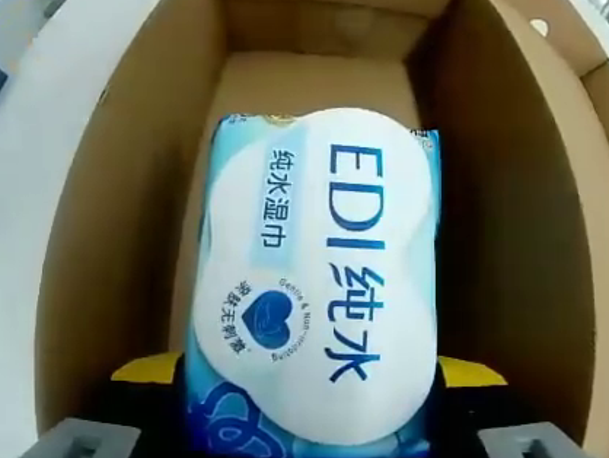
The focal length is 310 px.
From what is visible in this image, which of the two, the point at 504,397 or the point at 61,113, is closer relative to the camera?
the point at 504,397

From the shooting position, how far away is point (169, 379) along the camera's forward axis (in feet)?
0.258

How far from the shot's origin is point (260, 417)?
0.075 metres

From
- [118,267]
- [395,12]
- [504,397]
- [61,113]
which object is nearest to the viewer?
[504,397]

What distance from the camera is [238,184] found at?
98 mm

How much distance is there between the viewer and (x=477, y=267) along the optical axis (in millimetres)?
124

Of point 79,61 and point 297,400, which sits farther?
point 79,61

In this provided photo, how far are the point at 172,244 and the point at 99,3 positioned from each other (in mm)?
335

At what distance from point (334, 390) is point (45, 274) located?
3.29 inches

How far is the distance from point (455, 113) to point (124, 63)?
0.162 metres

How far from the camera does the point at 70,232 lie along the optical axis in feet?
0.226

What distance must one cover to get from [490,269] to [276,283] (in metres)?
0.092

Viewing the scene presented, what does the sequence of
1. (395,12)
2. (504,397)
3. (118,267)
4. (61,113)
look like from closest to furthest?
1. (504,397)
2. (118,267)
3. (395,12)
4. (61,113)

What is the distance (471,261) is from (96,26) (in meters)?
0.373

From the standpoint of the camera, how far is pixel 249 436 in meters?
0.074

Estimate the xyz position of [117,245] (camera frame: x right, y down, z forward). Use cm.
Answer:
(-6.6, 0.6, 9.5)

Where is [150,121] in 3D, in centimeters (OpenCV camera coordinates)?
(-6.3, -4.4, 11.0)

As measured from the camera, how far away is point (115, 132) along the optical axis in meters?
0.087

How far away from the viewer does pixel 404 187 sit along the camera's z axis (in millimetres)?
98

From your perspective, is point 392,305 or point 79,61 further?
point 79,61

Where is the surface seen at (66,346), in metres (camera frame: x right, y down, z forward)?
(-0.067, 0.034, 0.063)

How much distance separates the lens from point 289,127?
10.6 cm

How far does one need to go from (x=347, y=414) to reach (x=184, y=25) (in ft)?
0.562
